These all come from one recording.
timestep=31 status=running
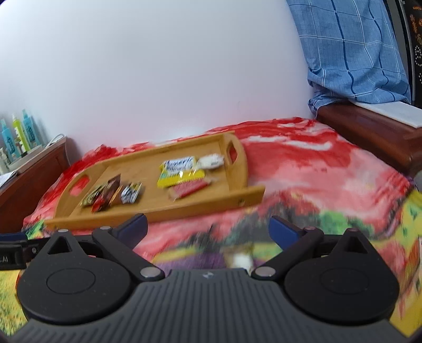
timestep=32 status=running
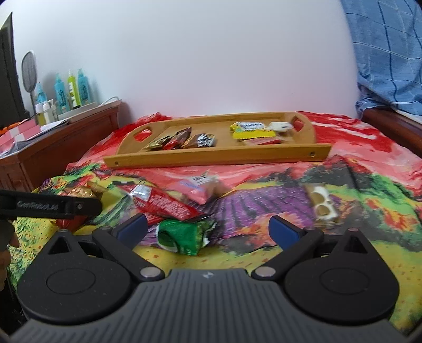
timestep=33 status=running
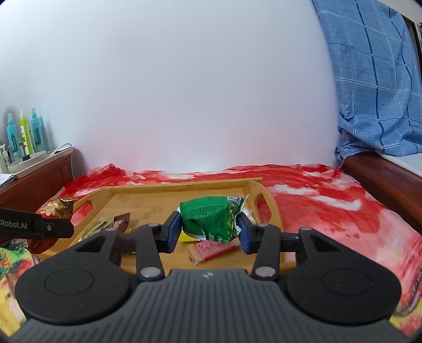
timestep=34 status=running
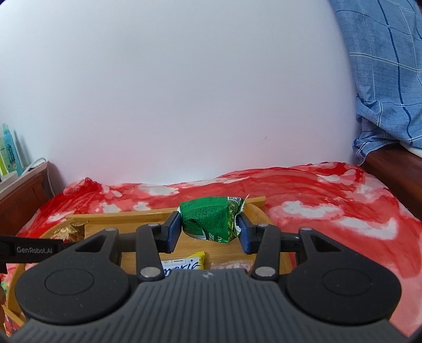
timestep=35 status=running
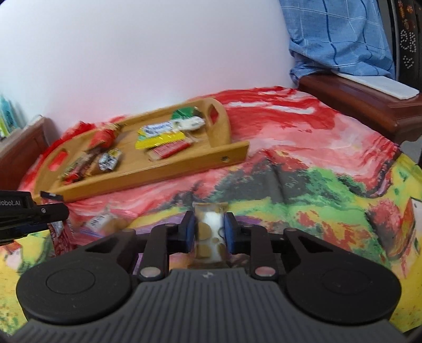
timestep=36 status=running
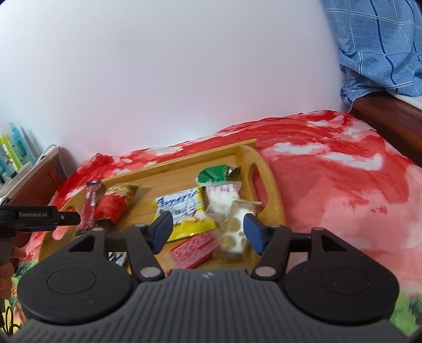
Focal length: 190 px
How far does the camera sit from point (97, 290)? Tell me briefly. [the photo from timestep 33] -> Along the camera's viewing axis, point (97, 290) is 4 cm out.
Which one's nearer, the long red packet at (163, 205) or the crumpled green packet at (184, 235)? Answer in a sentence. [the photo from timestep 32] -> Of the long red packet at (163, 205) and the crumpled green packet at (184, 235), the camera is closer to the crumpled green packet.
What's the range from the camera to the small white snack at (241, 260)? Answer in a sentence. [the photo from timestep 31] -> Looking through the camera, the small white snack at (241, 260) is about 17 cm away.
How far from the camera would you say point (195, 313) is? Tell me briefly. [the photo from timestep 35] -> The range from the camera to point (195, 313) is 4 cm.
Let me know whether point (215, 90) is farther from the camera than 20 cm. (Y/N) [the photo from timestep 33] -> Y
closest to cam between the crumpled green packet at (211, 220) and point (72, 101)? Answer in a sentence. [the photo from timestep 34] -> Of the crumpled green packet at (211, 220) and point (72, 101), the camera is closer to the crumpled green packet at (211, 220).
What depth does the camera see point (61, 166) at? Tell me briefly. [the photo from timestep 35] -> In camera coordinates, point (61, 166) has a depth of 32 cm.
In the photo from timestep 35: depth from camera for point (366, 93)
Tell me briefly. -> The distance from the camera to point (366, 93) is 34 cm.
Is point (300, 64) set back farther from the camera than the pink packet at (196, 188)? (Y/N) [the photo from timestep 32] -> Y
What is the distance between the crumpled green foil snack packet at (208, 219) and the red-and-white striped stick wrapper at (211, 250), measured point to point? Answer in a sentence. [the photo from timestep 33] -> Between the crumpled green foil snack packet at (208, 219) and the red-and-white striped stick wrapper at (211, 250), the distance is 12 cm.
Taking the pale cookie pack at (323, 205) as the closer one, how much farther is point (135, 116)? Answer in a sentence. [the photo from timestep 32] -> The depth offset of point (135, 116) relative to the pale cookie pack at (323, 205) is 63 cm.
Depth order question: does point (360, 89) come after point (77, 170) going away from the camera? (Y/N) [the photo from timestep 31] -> N
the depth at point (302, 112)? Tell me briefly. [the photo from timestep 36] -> The range from the camera to point (302, 112) is 49 cm.
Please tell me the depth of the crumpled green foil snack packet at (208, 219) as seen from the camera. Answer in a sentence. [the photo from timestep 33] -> Looking through the camera, the crumpled green foil snack packet at (208, 219) is about 13 cm away.
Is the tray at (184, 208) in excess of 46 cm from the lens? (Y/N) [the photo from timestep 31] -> N
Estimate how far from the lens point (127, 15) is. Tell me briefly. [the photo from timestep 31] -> The distance from the camera to point (127, 15) is 47 cm.
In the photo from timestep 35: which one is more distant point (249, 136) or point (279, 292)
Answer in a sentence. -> Of point (249, 136) and point (279, 292), the one farther from the camera is point (249, 136).
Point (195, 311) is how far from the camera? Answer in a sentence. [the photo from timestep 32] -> The distance between the camera and point (195, 311) comes out to 4 cm.
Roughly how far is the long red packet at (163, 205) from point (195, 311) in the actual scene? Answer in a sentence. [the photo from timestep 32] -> The segment joining the long red packet at (163, 205) and point (195, 311) has a length of 16 cm.
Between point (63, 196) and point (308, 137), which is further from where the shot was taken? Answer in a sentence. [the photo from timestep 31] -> Of point (308, 137) and point (63, 196), the one farther from the camera is point (308, 137).
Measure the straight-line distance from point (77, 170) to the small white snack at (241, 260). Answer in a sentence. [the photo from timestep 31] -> A string stretched from point (77, 170) to the small white snack at (241, 260) would measure 67 cm.
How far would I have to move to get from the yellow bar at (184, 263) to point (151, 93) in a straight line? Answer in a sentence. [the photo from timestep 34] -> The direct distance between the yellow bar at (184, 263) and point (151, 93) works out to 39 cm.
